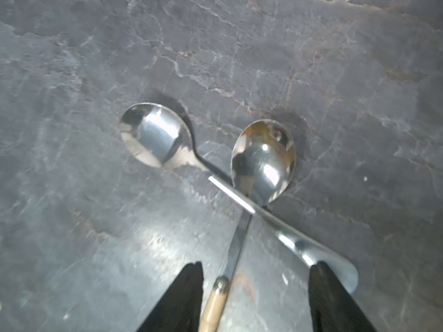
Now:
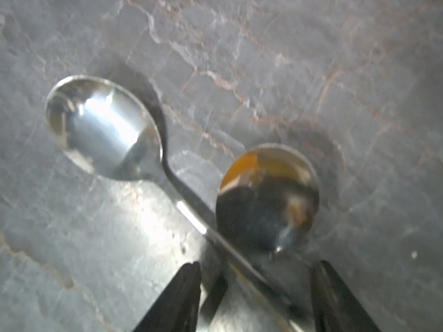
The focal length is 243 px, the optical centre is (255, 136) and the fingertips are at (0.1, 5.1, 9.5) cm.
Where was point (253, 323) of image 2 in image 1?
[268, 248]
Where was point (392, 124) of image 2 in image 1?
[335, 99]
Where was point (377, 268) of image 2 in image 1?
[343, 192]
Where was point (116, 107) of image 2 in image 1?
[162, 119]
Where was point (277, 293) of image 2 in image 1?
[280, 225]
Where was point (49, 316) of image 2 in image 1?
[126, 274]
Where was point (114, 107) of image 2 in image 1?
[161, 119]
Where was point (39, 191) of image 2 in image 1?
[112, 187]
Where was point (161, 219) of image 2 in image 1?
[196, 189]
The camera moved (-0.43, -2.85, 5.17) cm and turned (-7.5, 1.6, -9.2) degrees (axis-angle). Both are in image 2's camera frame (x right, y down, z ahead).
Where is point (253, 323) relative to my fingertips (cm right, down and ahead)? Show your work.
In image 1: (268, 248)
Lens distortion: small
Without the rotation = (268, 248) rotated by (7.5, -1.6, 9.2) degrees = (246, 212)
Shift in y = 212 - 323 = -111 px
Pixels from centre = 212 - 136 = 76 px
Depth = (focal length * move down - pixels from centre * move ahead) / shift = (243 * (-2.85) - 76 * 5.17) / (-111) = (-692.55 - 392.92) / (-111) = -1085.47 / (-111) = 9.8 cm
Right of the camera: about -0.1 cm
Down from the camera: about 7.1 cm
Offset = (right, down, depth) - fingertips = (-0.1, 7.1, 9.8) - (0.1, 5.1, 9.5) = (-0.2, 2.0, 0.3) cm
Between the fingers? no
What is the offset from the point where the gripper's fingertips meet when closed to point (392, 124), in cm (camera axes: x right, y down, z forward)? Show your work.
In image 1: (335, 99)
Lens distortion: small
Without the rotation = (335, 99) rotated by (7.5, -1.6, 9.2) degrees = (337, 79)
Shift in x = 337 - 392 = -55 px
Pixels from centre = 337 - 255 = 82 px
Depth = (focal length * move right - pixels from centre * move ahead) / shift = (243 * (-0.43) - 82 * 5.17) / (-55) = (-104.49 - 423.94) / (-55) = -528.43 / (-55) = 9.6 cm
Right of the camera = (x - centre x) * depth / focal length = (392 - 255) * 9.6 / 243 = 5.4 cm
Down from the camera = (y - centre y) * depth / focal length = (124 - 136) * 9.6 / 243 = -0.5 cm
Offset = (right, down, depth) - fingertips = (5.4, -0.5, 9.6) - (0.1, 5.1, 9.5) = (5.3, -5.6, 0.1) cm
Between the fingers? no
